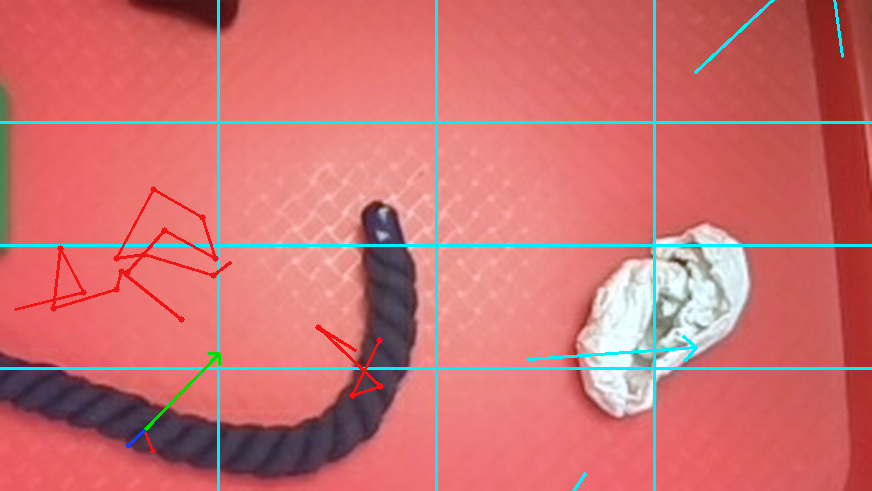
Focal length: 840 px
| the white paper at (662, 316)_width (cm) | 4 |
